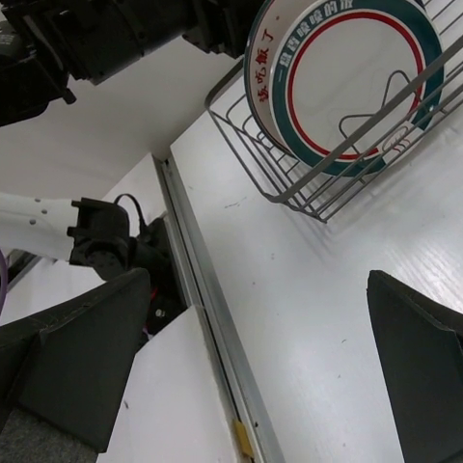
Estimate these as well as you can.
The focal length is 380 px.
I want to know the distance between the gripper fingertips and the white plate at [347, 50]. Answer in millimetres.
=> 301 mm.
